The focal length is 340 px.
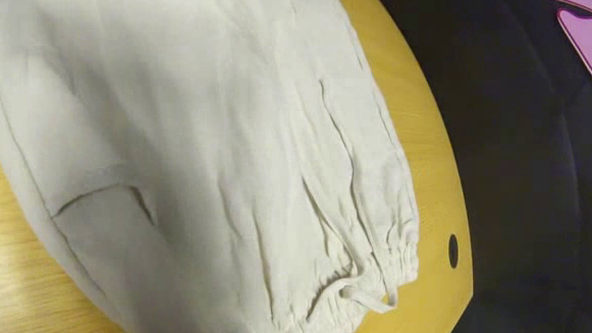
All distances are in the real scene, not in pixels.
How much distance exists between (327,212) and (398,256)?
4.24 inches

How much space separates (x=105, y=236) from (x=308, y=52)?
0.219 metres

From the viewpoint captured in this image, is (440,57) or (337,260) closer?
(337,260)

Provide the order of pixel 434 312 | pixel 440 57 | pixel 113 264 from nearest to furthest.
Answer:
pixel 113 264
pixel 434 312
pixel 440 57

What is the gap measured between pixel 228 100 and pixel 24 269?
0.427 feet

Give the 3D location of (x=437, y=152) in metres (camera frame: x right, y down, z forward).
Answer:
(0.224, -0.034, 0.482)

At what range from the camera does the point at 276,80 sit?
7.94 inches

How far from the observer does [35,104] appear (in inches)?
3.66

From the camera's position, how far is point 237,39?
7.32 inches

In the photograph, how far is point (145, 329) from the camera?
0.102m

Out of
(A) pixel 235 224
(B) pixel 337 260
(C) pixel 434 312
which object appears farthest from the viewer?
(C) pixel 434 312

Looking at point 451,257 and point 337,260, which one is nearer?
point 337,260

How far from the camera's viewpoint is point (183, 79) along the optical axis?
0.146 m

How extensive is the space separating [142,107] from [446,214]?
1.453ft

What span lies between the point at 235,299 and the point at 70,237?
82mm

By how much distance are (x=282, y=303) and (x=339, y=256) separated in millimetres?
64

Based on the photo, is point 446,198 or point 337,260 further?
point 446,198

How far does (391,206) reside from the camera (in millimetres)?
280

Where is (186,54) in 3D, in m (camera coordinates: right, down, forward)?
(-0.051, -0.067, 0.152)

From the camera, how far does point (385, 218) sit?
0.872 ft

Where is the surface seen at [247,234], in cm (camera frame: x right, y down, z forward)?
(-2.3, 3.7, 15.1)

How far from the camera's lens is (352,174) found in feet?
0.808

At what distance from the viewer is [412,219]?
301mm
